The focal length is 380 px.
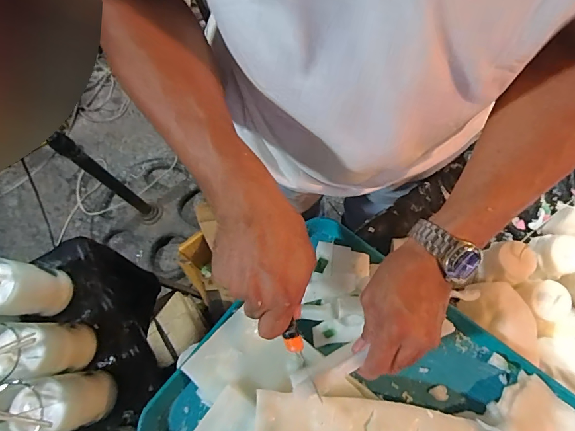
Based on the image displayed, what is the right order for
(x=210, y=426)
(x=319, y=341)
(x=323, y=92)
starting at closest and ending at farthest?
(x=323, y=92) < (x=210, y=426) < (x=319, y=341)

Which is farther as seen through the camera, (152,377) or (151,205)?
(151,205)

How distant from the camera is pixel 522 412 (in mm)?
400

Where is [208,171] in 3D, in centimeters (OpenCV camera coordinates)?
(-6.9, -3.9, 33.7)

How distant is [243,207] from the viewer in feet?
1.065

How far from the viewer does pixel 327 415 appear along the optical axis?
0.392 m

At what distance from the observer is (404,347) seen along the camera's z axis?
0.331 metres

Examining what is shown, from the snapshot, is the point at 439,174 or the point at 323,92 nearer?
the point at 323,92

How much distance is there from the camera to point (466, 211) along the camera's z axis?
1.127 feet

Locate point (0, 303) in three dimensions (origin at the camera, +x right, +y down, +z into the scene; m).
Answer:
(-0.345, 0.106, 0.469)

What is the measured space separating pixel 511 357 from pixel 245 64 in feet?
1.468

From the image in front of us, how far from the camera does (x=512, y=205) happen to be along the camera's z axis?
33.4 centimetres

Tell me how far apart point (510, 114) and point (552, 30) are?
0.359 feet

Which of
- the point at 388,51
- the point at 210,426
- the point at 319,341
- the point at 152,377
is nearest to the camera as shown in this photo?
the point at 388,51

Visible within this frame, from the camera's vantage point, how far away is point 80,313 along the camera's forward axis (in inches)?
22.44

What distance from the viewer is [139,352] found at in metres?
0.540

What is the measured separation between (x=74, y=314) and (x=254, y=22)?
1.609 ft

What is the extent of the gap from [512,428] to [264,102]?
0.440 meters

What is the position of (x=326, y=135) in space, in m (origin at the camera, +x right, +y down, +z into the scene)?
(0.038, -0.077, 0.363)

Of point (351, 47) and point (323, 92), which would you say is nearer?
point (351, 47)

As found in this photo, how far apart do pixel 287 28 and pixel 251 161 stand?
0.108 meters

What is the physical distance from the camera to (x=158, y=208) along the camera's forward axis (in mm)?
1400

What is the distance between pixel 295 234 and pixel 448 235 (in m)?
0.145
